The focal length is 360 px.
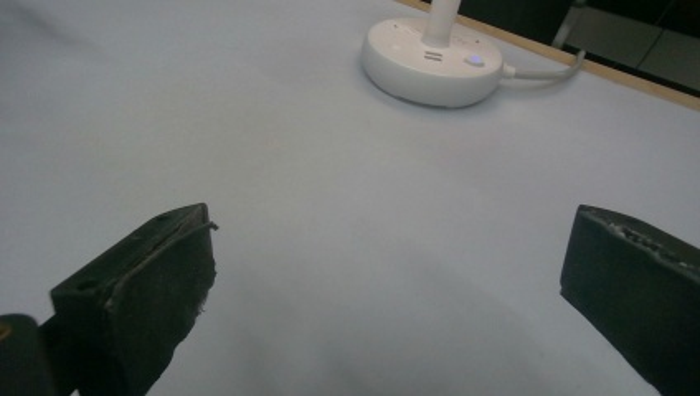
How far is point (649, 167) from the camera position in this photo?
0.842 feet

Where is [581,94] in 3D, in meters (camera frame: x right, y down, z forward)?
(0.213, -0.094, 0.326)

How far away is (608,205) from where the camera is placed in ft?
0.730

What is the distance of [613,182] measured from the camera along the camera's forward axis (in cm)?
24.0

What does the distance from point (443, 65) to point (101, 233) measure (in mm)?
244

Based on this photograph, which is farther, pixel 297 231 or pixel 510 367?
pixel 297 231

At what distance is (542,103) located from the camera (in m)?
0.307

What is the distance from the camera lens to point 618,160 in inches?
10.16

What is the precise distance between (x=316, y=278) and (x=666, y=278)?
5.00 inches

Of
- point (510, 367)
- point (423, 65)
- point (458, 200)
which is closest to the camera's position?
point (510, 367)

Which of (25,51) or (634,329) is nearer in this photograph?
(634,329)

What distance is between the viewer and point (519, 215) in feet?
0.683

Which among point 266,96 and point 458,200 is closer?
point 458,200

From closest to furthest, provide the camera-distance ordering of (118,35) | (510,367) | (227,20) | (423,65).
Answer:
(510,367)
(423,65)
(118,35)
(227,20)

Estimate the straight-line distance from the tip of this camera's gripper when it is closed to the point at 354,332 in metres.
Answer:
0.063

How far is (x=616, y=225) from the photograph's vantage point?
0.243 feet

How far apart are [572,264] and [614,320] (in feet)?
0.046

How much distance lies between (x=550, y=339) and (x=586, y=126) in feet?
0.676

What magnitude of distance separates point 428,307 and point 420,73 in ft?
0.572

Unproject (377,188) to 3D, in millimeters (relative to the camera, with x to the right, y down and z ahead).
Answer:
(16, -5, 211)

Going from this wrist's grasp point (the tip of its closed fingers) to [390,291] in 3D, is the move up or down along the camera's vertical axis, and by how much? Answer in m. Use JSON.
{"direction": "down", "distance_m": 0.037}

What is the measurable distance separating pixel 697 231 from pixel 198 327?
280mm

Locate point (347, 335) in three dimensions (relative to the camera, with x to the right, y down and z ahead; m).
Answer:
(-0.001, 0.057, 0.149)

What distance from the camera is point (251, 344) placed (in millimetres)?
142

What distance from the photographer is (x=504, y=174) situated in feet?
0.766

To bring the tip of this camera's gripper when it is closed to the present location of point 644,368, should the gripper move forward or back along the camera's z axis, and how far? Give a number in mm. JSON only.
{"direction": "back", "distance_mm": 45}

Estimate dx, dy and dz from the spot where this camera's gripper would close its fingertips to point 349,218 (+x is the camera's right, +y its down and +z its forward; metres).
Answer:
(-0.009, 0.005, 0.081)
